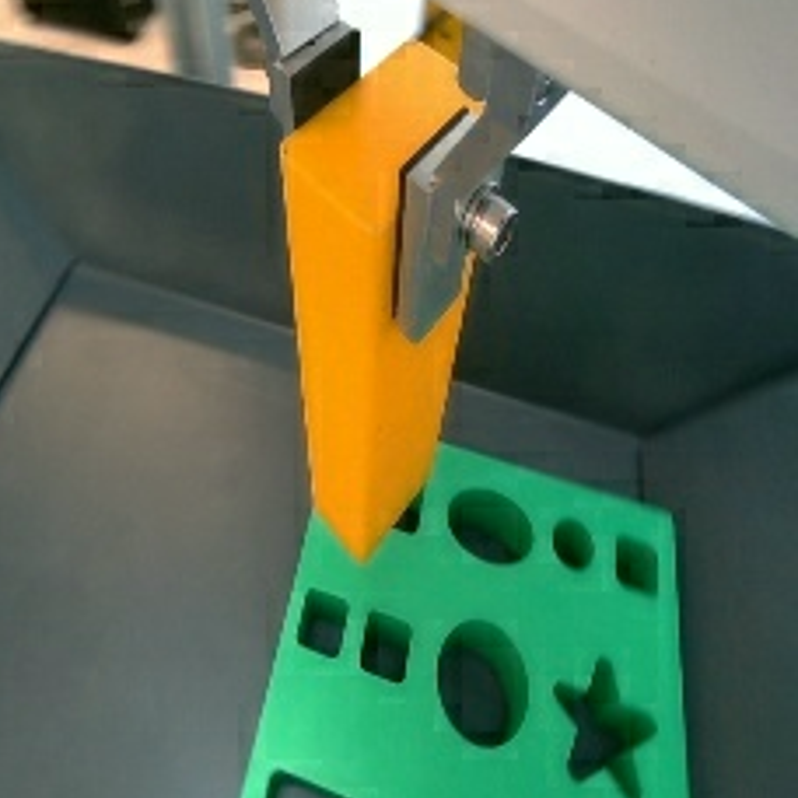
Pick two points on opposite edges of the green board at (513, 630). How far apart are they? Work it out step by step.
Physical size ≈ 23.6 cm
Opposite edges: (285, 630), (677, 630)
Apparent size = 677 − 285 = 392 px
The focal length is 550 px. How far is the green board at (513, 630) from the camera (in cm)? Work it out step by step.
Distance from the camera = focal length × physical size / apparent size = 550 × 23.6 / 392 = 33.1 cm
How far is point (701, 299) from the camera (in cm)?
35.6
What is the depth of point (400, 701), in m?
0.31
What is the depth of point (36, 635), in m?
0.38
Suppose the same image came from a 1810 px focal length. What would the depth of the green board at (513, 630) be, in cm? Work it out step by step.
Distance from the camera = focal length × physical size / apparent size = 1810 × 23.6 / 392 = 109.0 cm
